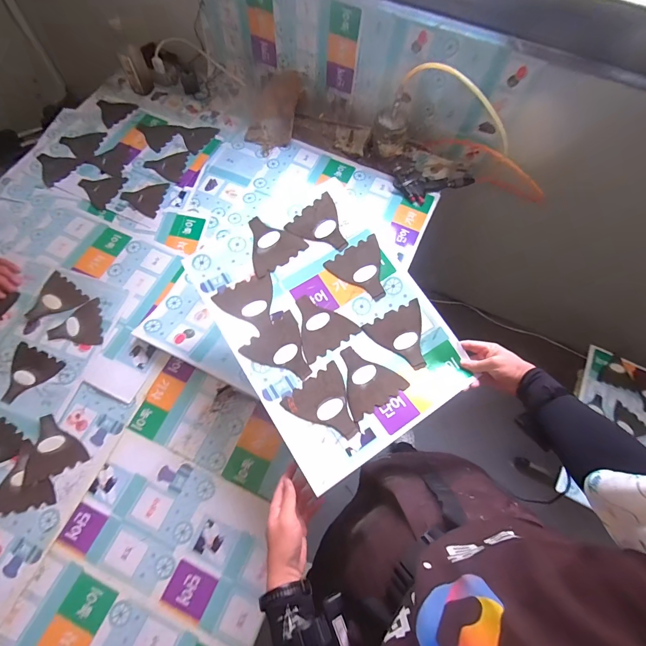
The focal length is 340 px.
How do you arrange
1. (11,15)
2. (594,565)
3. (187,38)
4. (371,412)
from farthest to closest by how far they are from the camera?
(11,15)
(187,38)
(371,412)
(594,565)

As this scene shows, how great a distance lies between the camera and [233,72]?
106.5 centimetres

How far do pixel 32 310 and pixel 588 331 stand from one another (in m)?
1.69

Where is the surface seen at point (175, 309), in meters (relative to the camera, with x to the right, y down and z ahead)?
(-0.353, -0.033, 0.816)

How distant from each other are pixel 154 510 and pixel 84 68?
1.73 meters

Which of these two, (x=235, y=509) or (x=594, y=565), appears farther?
(x=235, y=509)

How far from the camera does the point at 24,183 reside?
0.94 metres

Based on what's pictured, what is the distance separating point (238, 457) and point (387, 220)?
707 mm

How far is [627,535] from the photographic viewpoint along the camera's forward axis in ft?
0.95

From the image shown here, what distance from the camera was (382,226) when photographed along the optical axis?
3.092 ft

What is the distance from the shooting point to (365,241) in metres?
0.69

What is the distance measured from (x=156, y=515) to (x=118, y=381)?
294 mm

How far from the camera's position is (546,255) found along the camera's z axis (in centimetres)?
112.3

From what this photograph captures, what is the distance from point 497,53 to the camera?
72.3 cm

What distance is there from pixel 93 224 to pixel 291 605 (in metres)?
0.96

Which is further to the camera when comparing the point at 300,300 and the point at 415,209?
the point at 415,209

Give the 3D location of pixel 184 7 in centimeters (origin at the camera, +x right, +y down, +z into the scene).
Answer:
(-38.8, -88.2, 95.5)

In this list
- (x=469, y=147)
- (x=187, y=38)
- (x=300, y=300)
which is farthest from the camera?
(x=187, y=38)

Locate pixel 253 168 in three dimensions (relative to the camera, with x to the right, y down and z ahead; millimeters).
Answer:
(-200, -445, 980)

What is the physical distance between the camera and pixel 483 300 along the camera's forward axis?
4.893ft

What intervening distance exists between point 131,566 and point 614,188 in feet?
4.36

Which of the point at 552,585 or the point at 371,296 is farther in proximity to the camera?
the point at 371,296

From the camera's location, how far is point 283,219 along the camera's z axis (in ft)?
2.37
